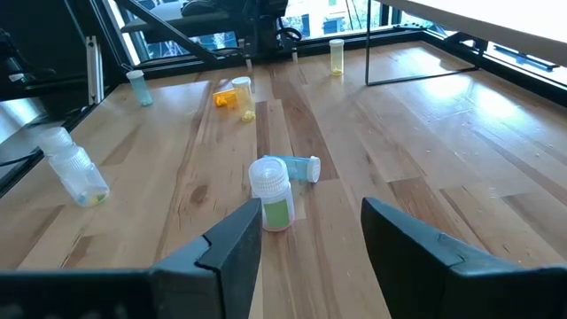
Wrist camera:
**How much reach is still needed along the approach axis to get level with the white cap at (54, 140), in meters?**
Roughly 0.221 meters

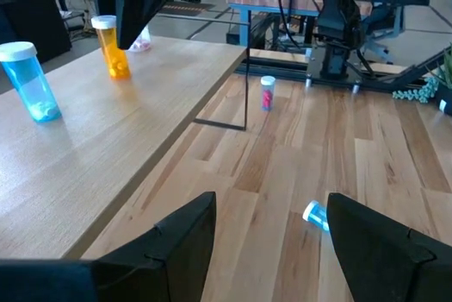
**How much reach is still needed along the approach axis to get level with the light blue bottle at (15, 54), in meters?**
Roughly 0.125 meters

